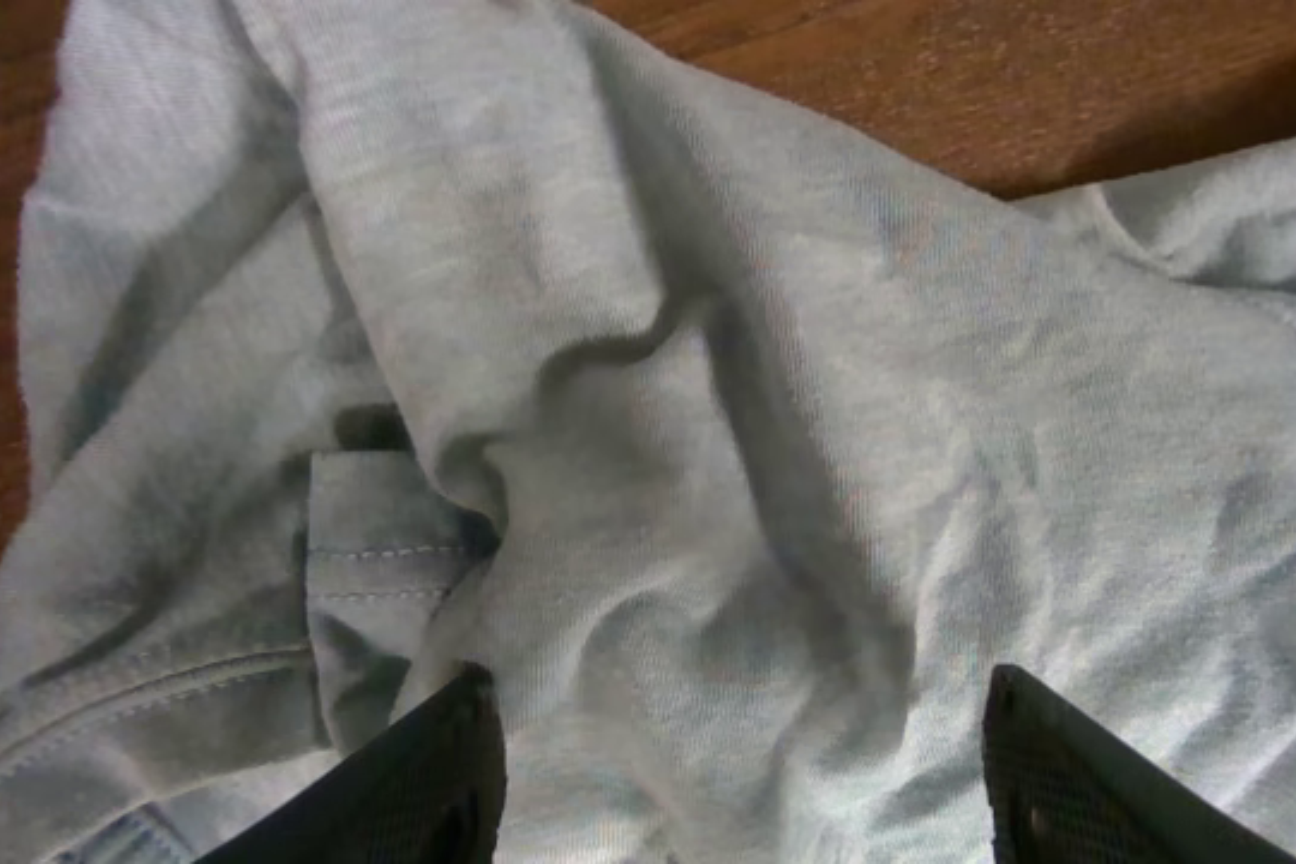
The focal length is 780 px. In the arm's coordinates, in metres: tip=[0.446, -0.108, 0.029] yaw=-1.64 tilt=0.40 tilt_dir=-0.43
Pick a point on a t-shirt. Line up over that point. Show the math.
T-shirt: pixel (942, 481)
Going straight down, the gripper lands at: (732, 682)
Error right in the image ≈ 0.031 m
Error up in the image ≈ 0.025 m
Image right, in the arm's axes = (cos(yaw), sin(yaw)) = (cos(-1.64), sin(-1.64)) = (-0.069, -0.998)
Image up, in the arm's axes = (-sin(yaw), cos(yaw)) = (0.998, -0.069)
Move = error right × image right + error up × image up = 0.031 × (-0.069, -0.998) + 0.025 × (0.998, -0.069) = (0.023, -0.033) m
New position = tip + move = (0.446, -0.108) + (0.023, -0.033) = (0.469, -0.141) m
Length of the move = √(0.023² + (-0.033)²) = 0.040 m
Already lined up (within 0.02 m)? 0.040 ≥ 0.02, so no
